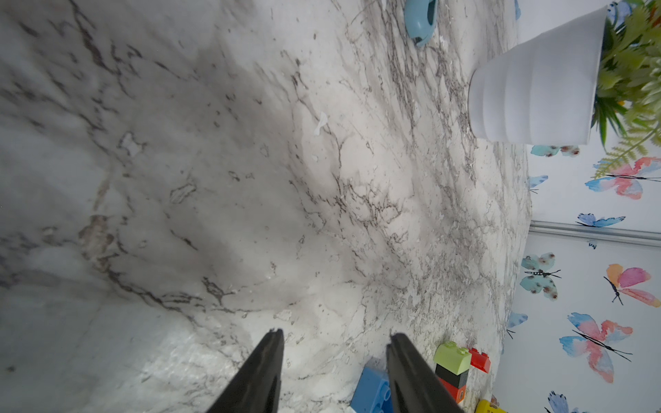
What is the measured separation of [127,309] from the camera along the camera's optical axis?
0.094 meters

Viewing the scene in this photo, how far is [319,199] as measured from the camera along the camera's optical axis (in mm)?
155

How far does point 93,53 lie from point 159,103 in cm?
2.1

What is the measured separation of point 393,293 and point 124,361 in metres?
0.199

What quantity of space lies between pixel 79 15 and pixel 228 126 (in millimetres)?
54

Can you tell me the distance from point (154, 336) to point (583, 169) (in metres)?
0.903

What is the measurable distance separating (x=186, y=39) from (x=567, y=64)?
0.326 meters

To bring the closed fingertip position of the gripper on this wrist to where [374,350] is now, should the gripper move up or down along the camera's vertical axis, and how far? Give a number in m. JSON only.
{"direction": "down", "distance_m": 0.071}

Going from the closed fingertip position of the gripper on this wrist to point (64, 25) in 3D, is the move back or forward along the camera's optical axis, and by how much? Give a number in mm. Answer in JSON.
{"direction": "back", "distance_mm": 19}

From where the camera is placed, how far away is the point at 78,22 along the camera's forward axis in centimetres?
7.8

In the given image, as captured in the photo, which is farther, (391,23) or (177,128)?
(391,23)

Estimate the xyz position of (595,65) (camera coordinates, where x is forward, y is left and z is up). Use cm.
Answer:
(21.3, -24.1, 12.5)

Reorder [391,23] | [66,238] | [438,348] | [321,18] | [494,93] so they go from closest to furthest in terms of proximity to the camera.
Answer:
[66,238] < [321,18] < [391,23] < [494,93] < [438,348]

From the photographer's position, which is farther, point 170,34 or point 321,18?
point 321,18

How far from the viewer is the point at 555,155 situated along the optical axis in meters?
0.612

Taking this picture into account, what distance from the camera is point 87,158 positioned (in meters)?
0.082

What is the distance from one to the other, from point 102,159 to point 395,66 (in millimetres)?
201

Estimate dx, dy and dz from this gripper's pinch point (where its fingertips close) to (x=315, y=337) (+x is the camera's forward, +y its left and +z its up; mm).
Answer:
(69, 13, -34)

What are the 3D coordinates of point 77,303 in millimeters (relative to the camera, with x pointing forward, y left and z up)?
(84, 93, -31)

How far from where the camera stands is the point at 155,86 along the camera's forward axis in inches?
3.66

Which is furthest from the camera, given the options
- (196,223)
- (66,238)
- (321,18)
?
(321,18)

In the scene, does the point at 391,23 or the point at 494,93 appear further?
the point at 494,93

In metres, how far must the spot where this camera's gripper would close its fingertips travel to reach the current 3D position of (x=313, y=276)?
0.065

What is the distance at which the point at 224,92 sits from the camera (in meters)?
0.110

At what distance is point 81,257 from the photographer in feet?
0.275

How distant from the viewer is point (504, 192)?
0.500 meters

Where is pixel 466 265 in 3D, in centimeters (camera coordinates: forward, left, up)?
(36.8, -21.1, -8.2)
